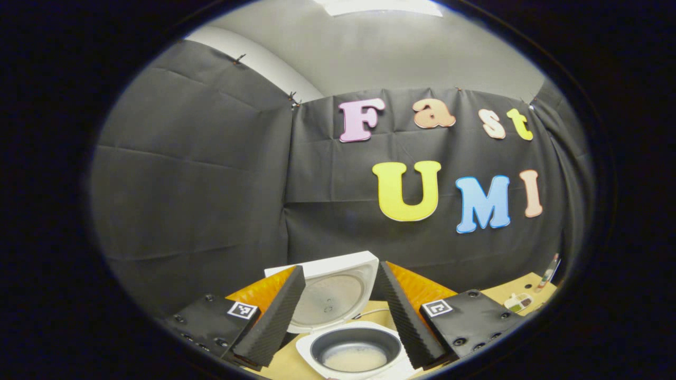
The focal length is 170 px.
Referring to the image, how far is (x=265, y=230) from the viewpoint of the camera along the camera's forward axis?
824mm

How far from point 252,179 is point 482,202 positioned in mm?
1215

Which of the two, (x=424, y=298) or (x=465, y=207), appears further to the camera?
(x=465, y=207)

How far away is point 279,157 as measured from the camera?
98.5 centimetres

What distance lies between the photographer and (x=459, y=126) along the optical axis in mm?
737

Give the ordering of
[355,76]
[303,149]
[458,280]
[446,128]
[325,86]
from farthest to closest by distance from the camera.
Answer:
1. [325,86]
2. [355,76]
3. [303,149]
4. [446,128]
5. [458,280]

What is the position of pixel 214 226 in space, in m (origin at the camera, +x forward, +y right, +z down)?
(0.561, -0.525, 0.158)

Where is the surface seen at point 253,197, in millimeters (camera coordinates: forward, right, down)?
(782, -433, 22)

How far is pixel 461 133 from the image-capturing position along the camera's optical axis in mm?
728

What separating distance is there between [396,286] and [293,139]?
122.3 cm

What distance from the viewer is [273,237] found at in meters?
0.867

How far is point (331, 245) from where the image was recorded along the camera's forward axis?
2.929ft

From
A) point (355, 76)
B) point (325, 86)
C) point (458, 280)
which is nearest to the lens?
point (458, 280)

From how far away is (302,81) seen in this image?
2095 millimetres

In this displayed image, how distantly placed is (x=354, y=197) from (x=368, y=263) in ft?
1.867

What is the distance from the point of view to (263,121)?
866 millimetres

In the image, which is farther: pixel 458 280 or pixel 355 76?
pixel 355 76

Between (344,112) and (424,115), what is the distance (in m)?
0.535

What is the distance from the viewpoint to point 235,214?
0.670 metres

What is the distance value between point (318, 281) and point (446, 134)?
0.999 meters

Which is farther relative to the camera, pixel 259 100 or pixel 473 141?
pixel 259 100

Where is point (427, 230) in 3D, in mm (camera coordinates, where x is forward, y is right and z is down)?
(745, 444, 208)

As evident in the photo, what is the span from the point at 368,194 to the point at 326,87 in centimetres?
262.5
